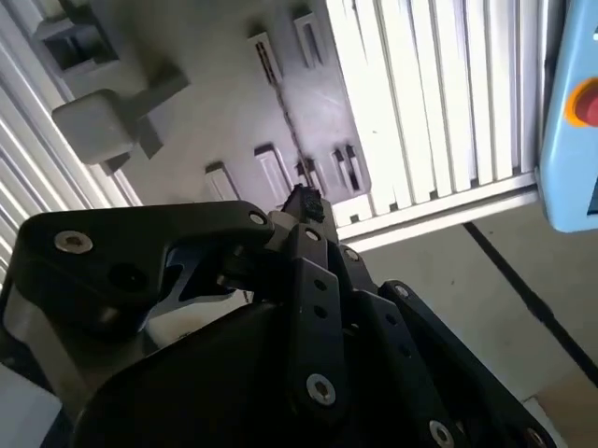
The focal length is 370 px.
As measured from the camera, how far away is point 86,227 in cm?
7.5

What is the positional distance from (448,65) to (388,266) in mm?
1141

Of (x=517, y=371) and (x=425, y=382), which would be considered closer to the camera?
(x=425, y=382)

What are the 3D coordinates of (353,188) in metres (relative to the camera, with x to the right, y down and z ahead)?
(0.050, -0.032, 0.333)

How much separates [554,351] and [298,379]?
2025mm

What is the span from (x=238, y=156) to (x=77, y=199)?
16.2 centimetres

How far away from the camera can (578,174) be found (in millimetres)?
314

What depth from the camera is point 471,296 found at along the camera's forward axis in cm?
147.2

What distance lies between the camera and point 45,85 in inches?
11.59

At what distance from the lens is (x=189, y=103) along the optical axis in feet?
0.980

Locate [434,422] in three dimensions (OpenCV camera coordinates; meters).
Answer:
(0.024, 0.036, 0.065)

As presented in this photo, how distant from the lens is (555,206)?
1.085 ft

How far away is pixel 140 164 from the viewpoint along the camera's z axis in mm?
324

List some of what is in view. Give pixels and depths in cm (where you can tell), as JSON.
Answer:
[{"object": "tray", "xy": [197, 121], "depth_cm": 30.6}, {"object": "red button", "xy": [590, 111]}]

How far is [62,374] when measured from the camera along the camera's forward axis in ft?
0.205

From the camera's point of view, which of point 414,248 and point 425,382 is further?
point 414,248

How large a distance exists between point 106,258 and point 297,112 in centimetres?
25.7

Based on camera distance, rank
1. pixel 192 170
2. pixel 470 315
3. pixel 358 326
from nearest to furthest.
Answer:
1. pixel 358 326
2. pixel 192 170
3. pixel 470 315
